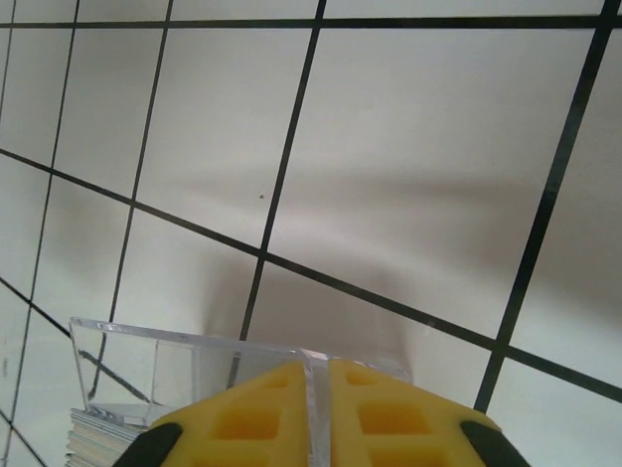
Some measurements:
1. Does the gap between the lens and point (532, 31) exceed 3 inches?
yes
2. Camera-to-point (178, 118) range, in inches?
8 inches
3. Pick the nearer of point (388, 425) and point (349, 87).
point (388, 425)
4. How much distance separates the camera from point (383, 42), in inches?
6 inches
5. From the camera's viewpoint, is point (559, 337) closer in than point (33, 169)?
yes
